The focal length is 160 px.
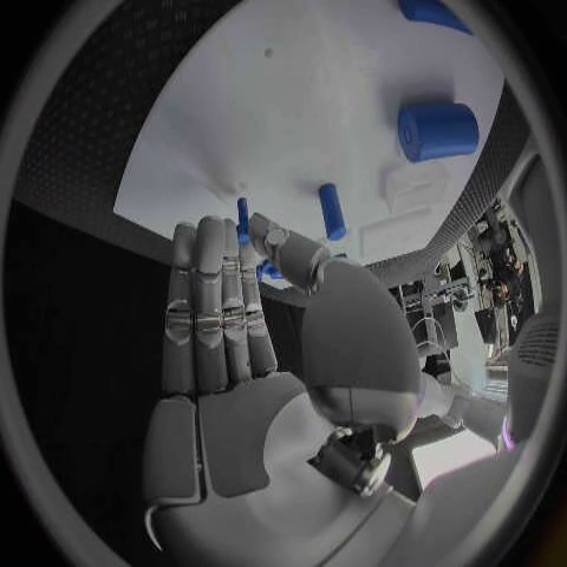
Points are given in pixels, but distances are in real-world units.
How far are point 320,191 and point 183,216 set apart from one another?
5.69 inches

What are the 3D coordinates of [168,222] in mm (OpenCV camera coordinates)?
(-128, -55, 152)

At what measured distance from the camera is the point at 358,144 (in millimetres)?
99

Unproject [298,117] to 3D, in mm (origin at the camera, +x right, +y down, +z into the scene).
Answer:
(13, -88, 83)

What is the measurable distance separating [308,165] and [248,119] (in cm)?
5.9

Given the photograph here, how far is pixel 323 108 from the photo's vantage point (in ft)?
0.254

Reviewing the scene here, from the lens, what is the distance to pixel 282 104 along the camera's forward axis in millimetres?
76

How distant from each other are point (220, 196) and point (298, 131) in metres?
0.086

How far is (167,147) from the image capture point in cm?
8.2

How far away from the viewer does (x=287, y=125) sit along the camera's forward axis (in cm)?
8.8

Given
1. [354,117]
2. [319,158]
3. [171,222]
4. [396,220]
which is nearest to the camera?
[354,117]

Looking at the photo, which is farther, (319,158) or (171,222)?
(171,222)

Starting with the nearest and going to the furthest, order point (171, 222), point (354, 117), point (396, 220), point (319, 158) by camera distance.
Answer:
point (354, 117) → point (319, 158) → point (171, 222) → point (396, 220)

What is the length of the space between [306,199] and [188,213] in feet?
0.414

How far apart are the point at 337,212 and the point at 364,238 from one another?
0.439 ft

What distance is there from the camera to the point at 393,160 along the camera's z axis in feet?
0.348

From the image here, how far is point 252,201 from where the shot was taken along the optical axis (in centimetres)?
15.0

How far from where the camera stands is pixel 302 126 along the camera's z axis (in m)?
0.090

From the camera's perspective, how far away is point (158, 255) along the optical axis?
8.37 inches

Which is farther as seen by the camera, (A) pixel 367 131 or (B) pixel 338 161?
(B) pixel 338 161

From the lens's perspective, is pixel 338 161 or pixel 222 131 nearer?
pixel 222 131

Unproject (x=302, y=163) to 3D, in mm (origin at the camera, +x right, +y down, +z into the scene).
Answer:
(20, -79, 117)

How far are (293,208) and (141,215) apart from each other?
0.172 metres
